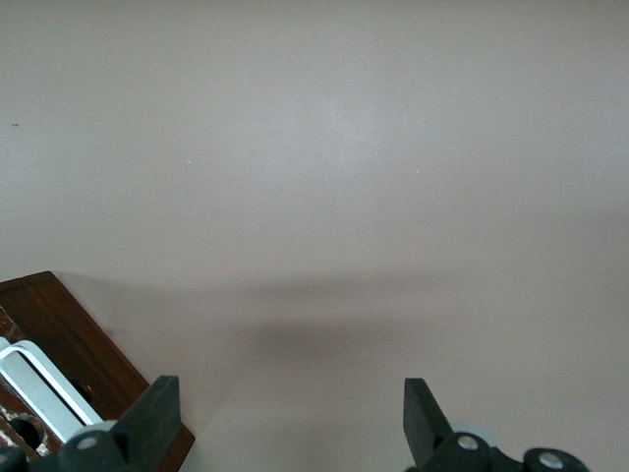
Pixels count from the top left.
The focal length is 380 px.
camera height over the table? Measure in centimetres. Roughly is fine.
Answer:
56 cm
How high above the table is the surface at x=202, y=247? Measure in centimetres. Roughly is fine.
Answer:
0 cm
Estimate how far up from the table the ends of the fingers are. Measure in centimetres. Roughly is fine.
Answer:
40 cm
